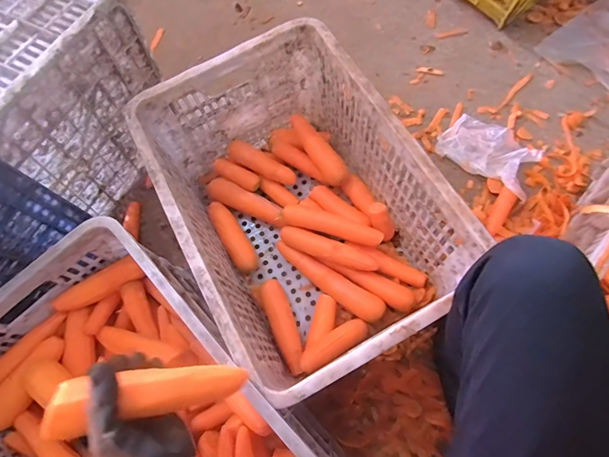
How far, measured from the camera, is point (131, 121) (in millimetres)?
585

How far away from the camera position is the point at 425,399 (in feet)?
2.19

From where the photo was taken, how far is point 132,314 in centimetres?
59.2

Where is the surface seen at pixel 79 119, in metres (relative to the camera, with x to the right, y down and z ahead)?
(-0.381, -0.184, 0.640)

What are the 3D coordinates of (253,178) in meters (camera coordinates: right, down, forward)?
(-0.104, -0.102, 0.770)

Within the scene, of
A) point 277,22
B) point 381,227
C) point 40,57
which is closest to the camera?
point 40,57

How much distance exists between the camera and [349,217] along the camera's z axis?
2.414ft

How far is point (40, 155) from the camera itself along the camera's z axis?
599 mm

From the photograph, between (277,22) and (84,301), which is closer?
(84,301)

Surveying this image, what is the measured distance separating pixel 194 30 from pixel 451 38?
0.68 meters

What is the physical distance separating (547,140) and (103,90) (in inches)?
35.83

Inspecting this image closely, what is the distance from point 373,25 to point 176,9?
547 mm

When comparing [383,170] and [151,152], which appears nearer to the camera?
[151,152]

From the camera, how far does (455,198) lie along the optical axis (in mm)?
506

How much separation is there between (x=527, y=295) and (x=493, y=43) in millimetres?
830

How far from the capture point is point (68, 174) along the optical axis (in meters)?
0.66

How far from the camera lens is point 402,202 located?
647 mm

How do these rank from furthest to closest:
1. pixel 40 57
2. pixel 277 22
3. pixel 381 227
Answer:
pixel 277 22 → pixel 381 227 → pixel 40 57

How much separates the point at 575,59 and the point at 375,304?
773 mm

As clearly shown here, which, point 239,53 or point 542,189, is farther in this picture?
point 542,189

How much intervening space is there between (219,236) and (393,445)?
499 millimetres

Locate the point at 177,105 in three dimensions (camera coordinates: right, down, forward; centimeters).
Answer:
(-21.8, -21.1, 64.9)

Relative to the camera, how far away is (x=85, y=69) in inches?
24.08
